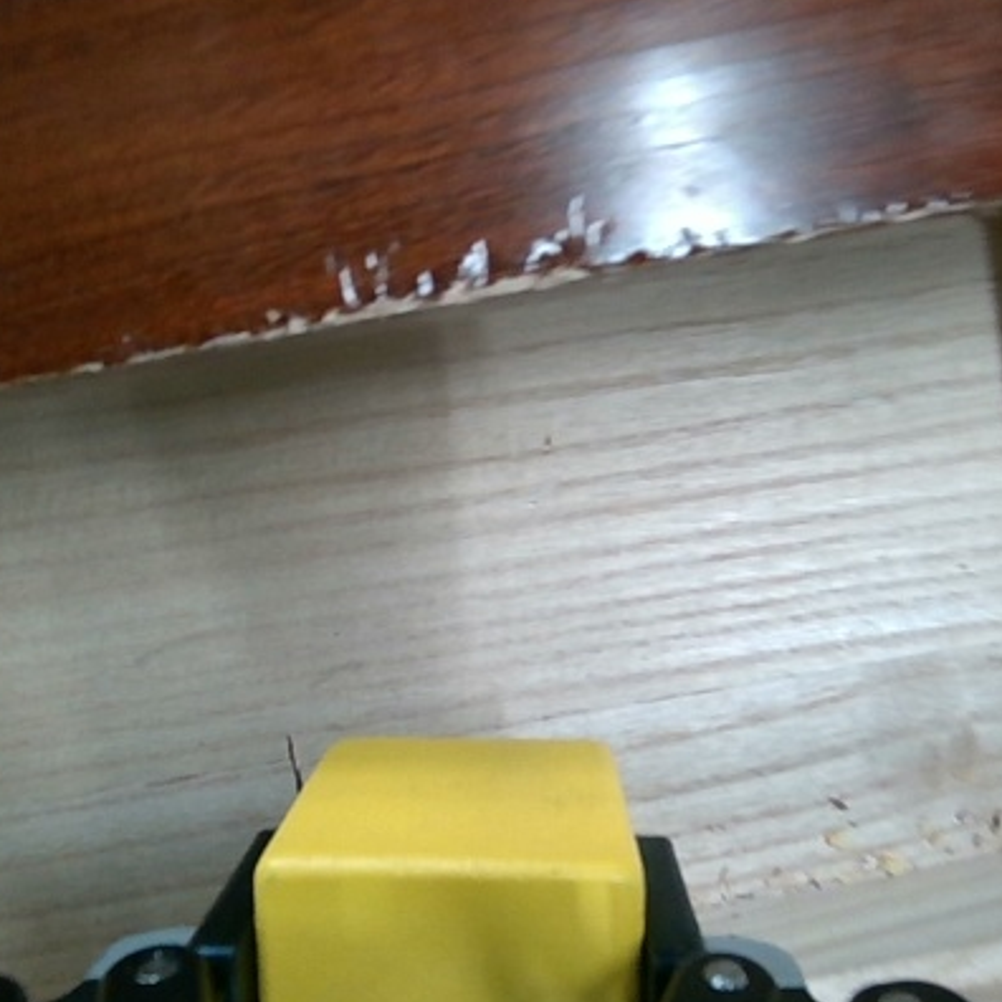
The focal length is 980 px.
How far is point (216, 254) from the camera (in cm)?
14.6
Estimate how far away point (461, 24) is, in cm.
14.7
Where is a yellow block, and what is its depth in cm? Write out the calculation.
Position in the image: (446, 884)
Endpoints: (259, 937), (641, 937)
Span in the image = 641 - 259 = 382 px
Physical span ≈ 4.8 cm
Depth = focal length × physical span / span in the image = 980 × 4.8 / 382 = 12.3 cm
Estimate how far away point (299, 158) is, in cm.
14.7
